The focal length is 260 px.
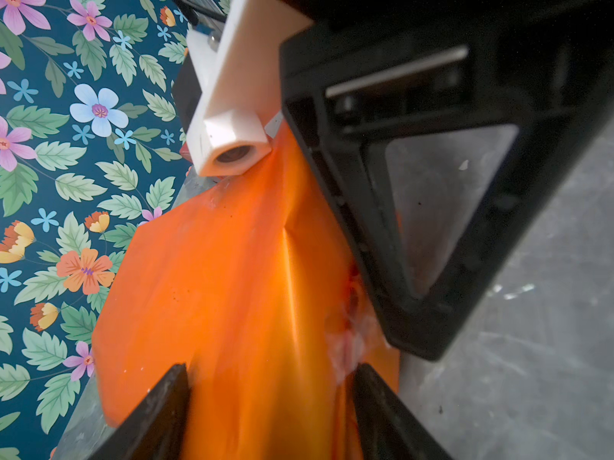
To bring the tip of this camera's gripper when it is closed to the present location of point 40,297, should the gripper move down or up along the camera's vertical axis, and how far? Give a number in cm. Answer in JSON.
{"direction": "down", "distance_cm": 4.7}

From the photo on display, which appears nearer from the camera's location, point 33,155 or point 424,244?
point 424,244

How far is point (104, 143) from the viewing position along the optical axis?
43.7cm

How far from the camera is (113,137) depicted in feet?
1.470

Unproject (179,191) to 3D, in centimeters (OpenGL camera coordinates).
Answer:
(-26.7, 7.4, -50.6)

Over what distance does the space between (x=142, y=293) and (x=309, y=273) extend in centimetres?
14.2

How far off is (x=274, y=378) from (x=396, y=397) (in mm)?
33

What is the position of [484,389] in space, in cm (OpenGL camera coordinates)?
(6.6, -5.7, -10.7)

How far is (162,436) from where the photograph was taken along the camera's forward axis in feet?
0.206

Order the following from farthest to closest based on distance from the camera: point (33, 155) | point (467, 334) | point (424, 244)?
point (33, 155), point (424, 244), point (467, 334)

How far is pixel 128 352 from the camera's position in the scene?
13.4 cm

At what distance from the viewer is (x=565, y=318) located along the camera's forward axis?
0.104 metres

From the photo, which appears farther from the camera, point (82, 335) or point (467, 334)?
point (82, 335)

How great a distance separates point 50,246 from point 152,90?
345 mm

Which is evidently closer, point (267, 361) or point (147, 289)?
point (267, 361)

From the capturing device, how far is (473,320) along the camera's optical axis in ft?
0.391

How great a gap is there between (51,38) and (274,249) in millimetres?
617

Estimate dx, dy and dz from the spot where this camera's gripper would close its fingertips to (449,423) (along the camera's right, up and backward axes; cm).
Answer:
(6.8, -1.8, -1.5)

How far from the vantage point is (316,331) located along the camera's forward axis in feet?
0.238

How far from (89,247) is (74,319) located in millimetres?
113

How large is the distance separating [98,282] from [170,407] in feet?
1.559

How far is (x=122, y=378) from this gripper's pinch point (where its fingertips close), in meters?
0.096

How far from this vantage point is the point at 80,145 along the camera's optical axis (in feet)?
1.342

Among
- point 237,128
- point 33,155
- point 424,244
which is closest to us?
point 237,128

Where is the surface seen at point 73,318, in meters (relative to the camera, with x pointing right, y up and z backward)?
(-0.388, -0.138, -0.378)

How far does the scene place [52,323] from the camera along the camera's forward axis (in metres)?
0.359

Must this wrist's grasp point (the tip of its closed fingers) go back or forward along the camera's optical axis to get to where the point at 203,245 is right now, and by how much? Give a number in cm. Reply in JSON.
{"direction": "forward", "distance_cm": 4.0}
